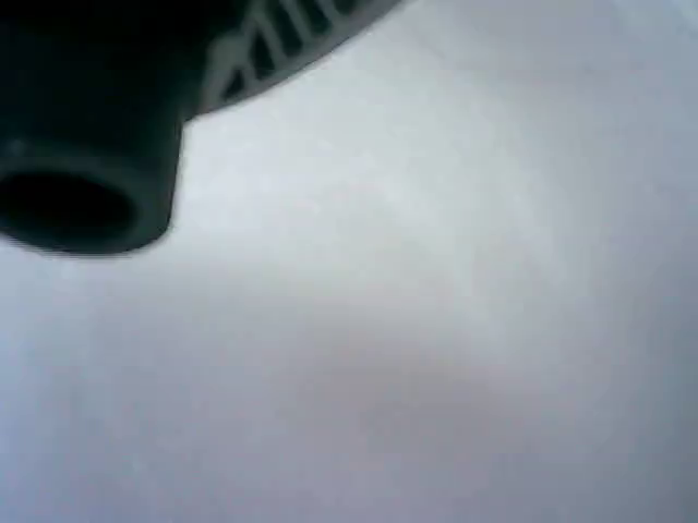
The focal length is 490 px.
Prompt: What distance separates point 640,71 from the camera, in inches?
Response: I'd estimate 5.2 in.

